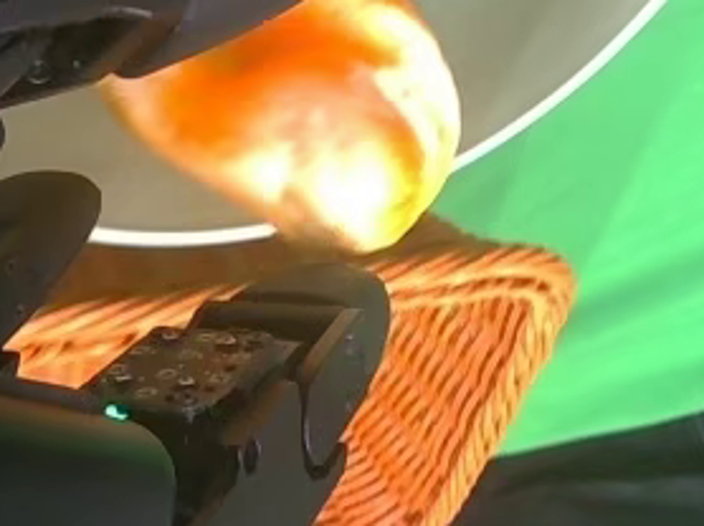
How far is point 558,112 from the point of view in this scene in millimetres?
384

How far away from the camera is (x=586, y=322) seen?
0.502 meters

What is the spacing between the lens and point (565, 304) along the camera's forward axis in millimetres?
327

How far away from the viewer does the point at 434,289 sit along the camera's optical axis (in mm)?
298

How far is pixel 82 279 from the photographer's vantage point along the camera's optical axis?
0.869ft

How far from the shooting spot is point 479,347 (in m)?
0.363

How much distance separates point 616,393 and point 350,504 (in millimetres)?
198

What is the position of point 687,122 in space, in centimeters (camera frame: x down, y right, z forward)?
(-5.7, 13.2, 41.6)

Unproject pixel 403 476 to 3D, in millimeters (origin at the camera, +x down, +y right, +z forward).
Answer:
(89, 20, 426)

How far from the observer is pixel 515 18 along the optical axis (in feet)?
0.797

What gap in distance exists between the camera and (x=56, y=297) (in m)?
0.258

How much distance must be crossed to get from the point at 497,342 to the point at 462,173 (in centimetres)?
7.2

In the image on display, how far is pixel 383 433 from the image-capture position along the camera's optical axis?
42.9 centimetres

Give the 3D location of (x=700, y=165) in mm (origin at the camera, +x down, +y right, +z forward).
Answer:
(-42, 144, 440)
